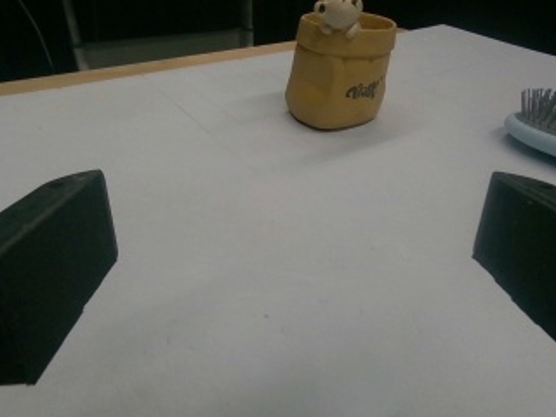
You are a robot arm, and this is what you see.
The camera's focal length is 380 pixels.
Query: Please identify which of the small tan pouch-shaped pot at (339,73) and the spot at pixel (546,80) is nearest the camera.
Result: The small tan pouch-shaped pot at (339,73).
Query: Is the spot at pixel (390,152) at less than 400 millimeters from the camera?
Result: Yes.
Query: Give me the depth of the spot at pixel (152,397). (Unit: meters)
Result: 0.137 meters.
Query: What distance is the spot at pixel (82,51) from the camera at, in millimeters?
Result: 1453 millimeters.
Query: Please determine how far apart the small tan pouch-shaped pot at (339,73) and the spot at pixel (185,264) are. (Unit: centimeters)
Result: 18.6 centimeters.
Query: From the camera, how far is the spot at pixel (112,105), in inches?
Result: 13.1 inches.
